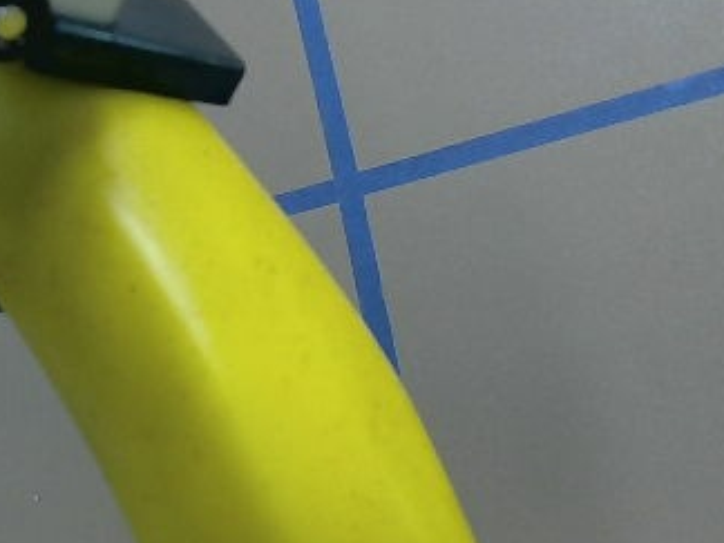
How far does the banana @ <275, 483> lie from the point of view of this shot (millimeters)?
125
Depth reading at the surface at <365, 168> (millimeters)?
418
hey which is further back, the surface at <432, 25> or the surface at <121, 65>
surface at <432, 25>
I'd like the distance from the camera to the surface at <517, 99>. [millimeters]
412
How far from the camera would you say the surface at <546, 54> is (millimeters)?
414
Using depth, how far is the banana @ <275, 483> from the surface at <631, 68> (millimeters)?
319
